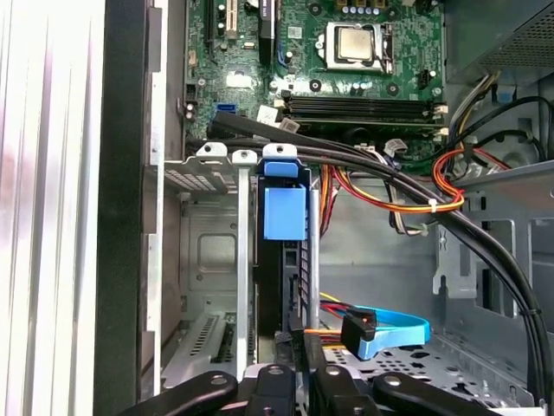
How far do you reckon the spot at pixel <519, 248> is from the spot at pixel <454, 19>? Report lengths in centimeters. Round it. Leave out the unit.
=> 23
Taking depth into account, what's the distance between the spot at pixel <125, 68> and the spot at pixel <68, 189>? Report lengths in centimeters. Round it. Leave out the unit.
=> 7
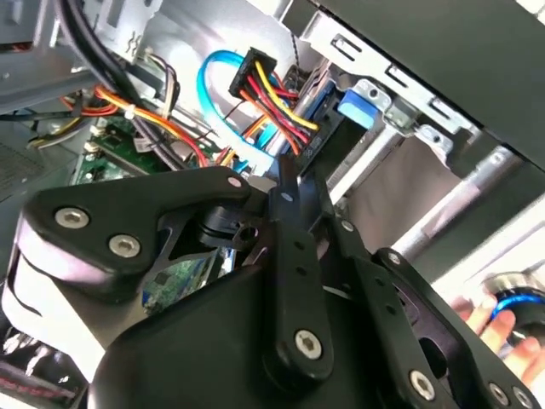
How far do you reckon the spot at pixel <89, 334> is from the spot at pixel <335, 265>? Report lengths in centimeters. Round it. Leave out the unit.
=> 7
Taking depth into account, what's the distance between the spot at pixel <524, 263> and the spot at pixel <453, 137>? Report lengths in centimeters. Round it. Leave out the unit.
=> 30
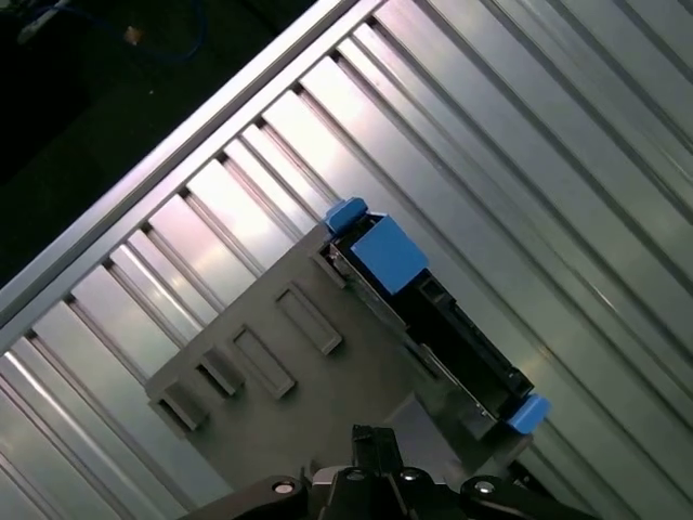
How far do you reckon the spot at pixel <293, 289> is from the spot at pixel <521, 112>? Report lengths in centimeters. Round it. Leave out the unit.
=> 22
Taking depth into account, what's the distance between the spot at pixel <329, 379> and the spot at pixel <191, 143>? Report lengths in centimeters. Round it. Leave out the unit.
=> 21
